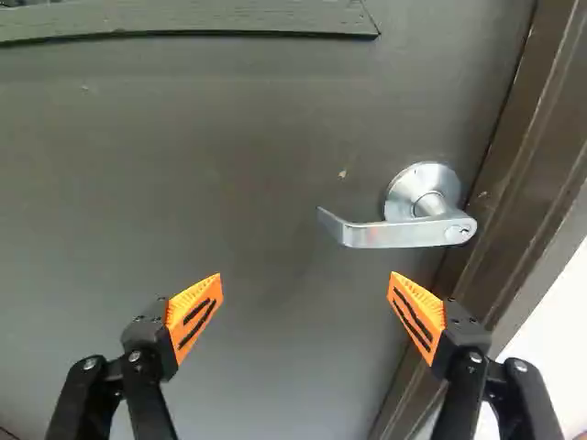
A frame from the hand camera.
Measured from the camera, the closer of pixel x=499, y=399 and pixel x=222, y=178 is pixel x=499, y=399.
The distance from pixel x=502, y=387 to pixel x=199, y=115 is 26.7 cm.
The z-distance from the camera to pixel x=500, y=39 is 17.8 cm.
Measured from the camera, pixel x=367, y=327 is 34.5 cm away.
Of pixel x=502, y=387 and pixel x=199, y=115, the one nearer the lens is pixel x=502, y=387.
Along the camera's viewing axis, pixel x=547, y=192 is 18.1 cm out.
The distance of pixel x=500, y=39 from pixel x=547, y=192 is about 13.6 cm.
